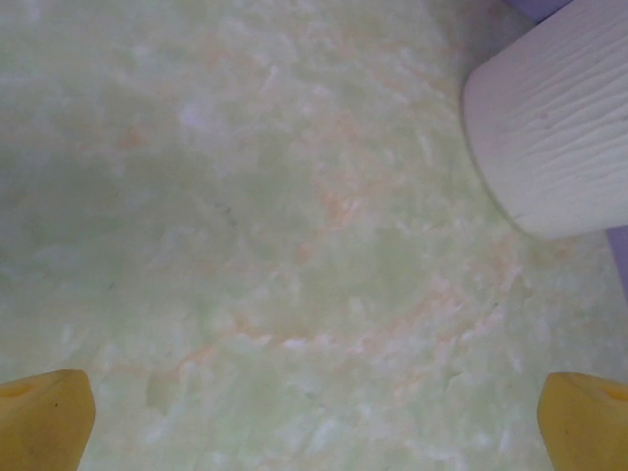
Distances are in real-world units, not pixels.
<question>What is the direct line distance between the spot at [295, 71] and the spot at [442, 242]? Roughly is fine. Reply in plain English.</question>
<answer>The distance is about 19 centimetres.</answer>
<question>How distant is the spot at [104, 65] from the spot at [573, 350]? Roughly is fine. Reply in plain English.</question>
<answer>roughly 51 centimetres</answer>
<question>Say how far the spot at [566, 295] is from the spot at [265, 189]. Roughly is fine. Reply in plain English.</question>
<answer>Close to 40 centimetres.</answer>
